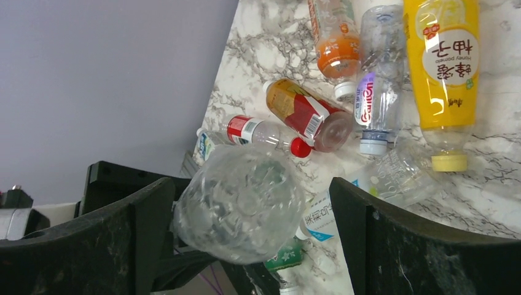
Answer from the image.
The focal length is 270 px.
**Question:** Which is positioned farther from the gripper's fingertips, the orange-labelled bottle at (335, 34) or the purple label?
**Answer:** The orange-labelled bottle.

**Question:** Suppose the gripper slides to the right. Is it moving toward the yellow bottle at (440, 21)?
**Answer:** Yes.

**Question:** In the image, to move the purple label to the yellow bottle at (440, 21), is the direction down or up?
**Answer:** Up.

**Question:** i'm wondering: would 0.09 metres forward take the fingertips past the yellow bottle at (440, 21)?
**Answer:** No.

